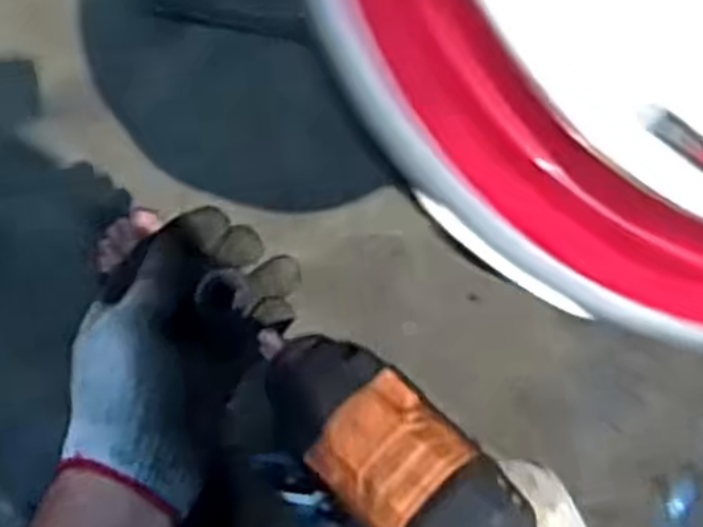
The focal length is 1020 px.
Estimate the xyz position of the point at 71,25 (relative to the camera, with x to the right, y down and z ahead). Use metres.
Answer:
(-0.362, -0.309, 1.309)

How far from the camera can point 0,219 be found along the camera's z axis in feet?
4.387

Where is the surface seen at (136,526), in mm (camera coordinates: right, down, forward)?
(-92, 112, 441)

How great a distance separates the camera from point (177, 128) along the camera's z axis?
4.471 ft

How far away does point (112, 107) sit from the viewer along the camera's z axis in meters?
1.346

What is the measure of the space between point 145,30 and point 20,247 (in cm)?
33.1

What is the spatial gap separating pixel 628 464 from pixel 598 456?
0.050 m

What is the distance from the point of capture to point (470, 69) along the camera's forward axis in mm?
321

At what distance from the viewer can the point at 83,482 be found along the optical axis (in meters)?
0.433

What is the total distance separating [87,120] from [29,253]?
0.640 ft

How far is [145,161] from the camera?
1360 mm

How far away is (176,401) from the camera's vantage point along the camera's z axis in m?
0.467

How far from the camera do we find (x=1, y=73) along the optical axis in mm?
1282

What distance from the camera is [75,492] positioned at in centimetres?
43.2

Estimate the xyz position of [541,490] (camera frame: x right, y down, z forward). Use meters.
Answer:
(0.084, 0.101, 0.459)
